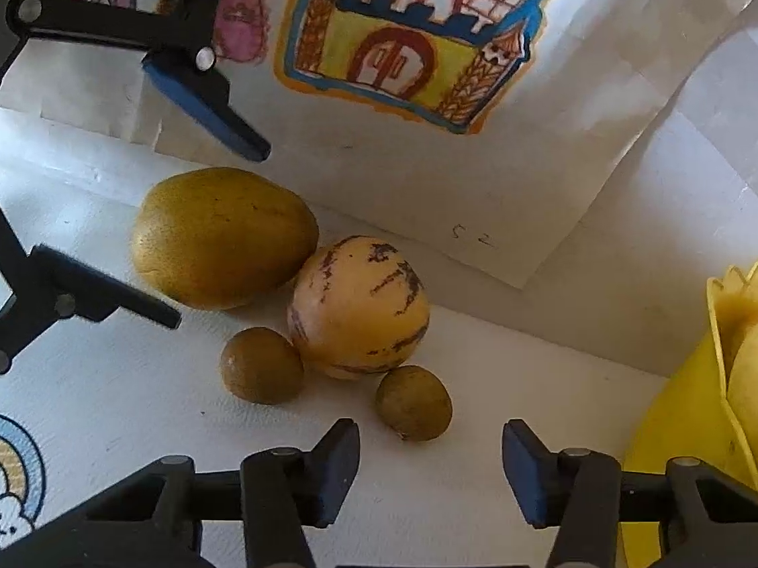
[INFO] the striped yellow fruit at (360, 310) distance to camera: 16.6 cm
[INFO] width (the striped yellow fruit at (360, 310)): 5.0 cm
